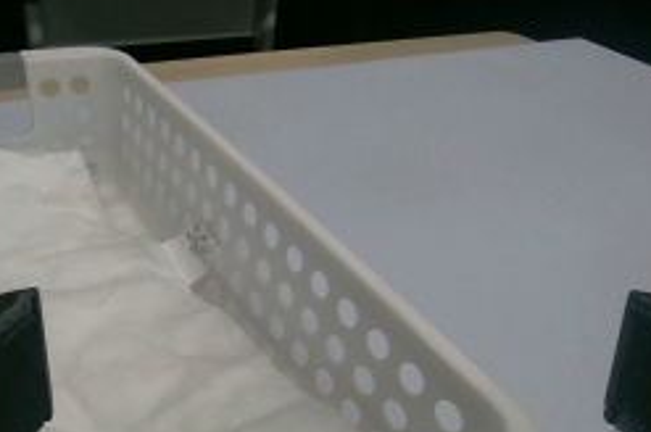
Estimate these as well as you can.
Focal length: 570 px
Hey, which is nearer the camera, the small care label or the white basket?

The white basket.

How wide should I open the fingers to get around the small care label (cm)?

1.9 centimetres.

